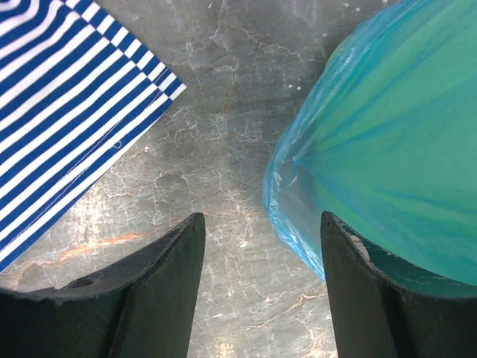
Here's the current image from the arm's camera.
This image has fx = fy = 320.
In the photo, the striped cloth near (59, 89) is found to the left of the gripper.
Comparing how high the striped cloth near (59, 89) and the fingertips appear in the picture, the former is higher.
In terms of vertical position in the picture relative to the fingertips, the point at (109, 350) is further down.
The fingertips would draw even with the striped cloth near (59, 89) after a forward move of 86 mm.
